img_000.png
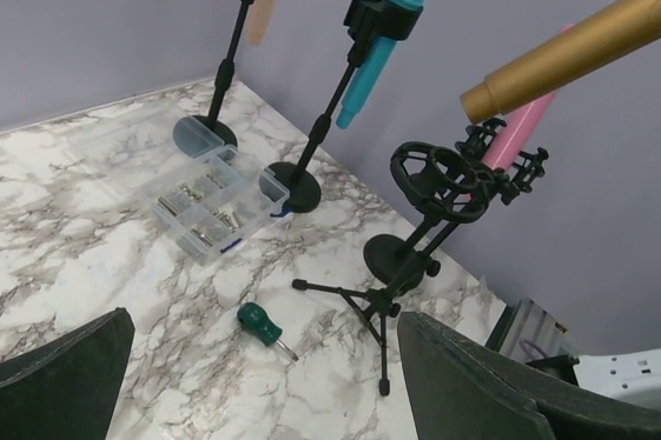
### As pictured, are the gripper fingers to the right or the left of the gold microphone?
left

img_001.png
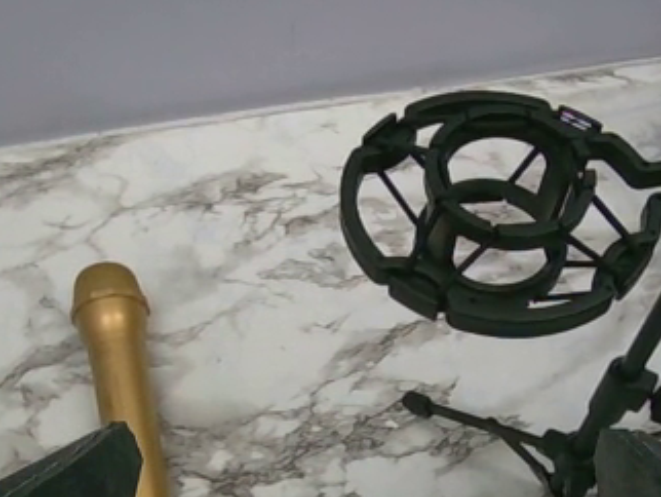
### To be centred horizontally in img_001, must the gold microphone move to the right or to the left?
right

